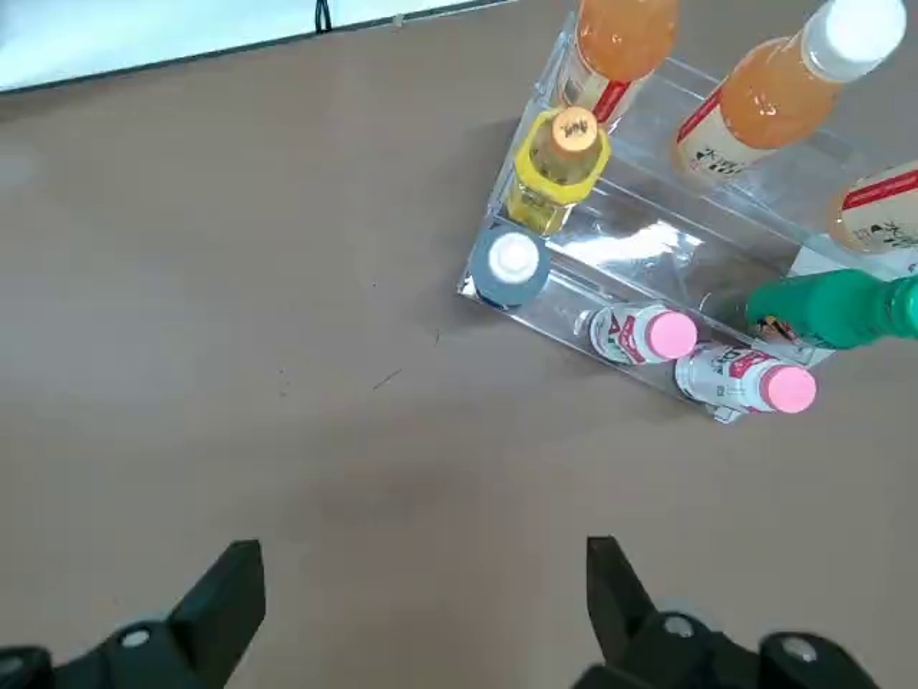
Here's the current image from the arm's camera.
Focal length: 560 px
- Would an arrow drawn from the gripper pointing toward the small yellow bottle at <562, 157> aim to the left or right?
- right
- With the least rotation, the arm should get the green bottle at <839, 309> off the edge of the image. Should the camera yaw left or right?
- left
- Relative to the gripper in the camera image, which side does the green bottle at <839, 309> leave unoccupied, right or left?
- left
